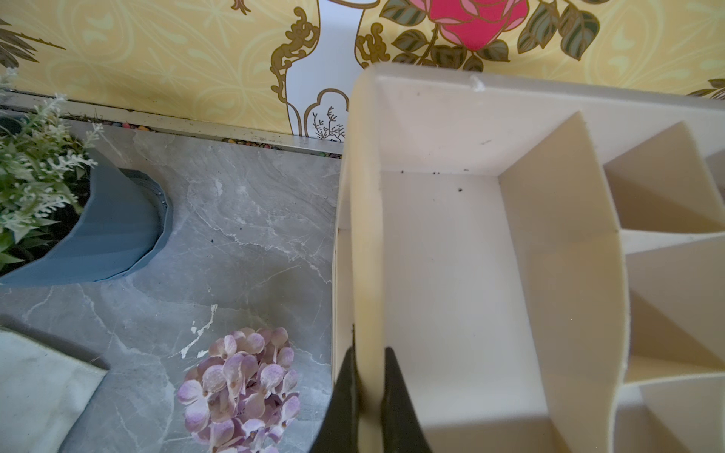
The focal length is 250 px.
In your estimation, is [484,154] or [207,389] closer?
[484,154]

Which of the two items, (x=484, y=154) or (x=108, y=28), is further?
(x=108, y=28)

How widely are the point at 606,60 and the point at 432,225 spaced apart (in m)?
0.282

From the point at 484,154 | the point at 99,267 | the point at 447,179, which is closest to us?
the point at 484,154

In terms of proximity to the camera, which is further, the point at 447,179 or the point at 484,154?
the point at 447,179

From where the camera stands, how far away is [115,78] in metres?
0.330

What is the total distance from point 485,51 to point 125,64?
1.384ft

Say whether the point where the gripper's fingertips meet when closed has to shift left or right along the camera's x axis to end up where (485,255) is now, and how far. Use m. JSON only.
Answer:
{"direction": "right", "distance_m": 0.087}

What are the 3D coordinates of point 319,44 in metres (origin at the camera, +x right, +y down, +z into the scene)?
(-0.049, -0.177, 0.272)

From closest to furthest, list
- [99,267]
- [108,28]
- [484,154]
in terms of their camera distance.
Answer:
[484,154]
[99,267]
[108,28]

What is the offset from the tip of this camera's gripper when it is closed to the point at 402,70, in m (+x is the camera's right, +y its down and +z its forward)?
(0.015, -0.109, 0.010)

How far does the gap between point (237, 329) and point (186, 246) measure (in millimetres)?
120

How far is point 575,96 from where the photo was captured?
0.405 feet

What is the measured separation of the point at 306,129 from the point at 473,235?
30.8 centimetres

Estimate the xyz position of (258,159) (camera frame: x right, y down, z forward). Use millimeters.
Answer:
(-156, -83, 375)

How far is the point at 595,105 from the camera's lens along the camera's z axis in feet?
0.422

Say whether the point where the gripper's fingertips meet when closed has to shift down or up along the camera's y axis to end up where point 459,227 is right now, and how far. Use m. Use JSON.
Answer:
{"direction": "up", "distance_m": 0.045}

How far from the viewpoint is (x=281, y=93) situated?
1.106 ft

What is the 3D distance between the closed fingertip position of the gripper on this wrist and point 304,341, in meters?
0.248

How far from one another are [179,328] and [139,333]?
0.042 m

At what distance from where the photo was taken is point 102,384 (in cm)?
27.2

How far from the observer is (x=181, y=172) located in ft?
1.153

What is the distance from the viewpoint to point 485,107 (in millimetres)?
124

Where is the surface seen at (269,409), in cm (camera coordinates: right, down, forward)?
(-8.1, 15.0, 21.4)

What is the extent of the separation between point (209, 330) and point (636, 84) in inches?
22.49

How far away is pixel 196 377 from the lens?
20.2 centimetres

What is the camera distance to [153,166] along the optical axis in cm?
34.8
